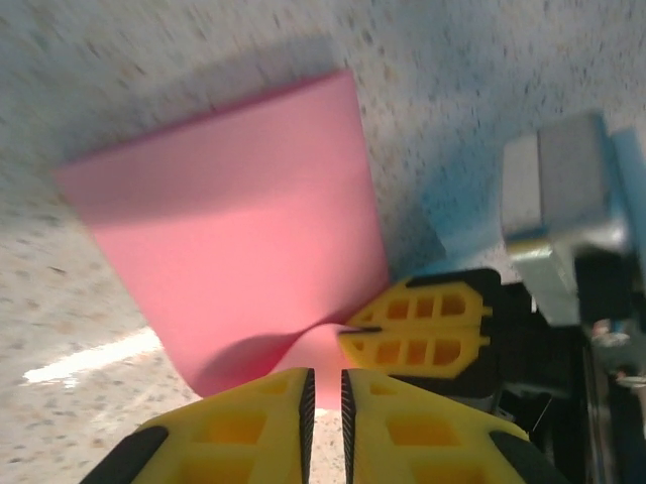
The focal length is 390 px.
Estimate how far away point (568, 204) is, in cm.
8.2
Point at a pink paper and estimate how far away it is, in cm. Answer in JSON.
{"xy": [232, 219], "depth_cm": 13.7}
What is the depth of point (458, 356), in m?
0.134
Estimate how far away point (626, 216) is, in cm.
7.4
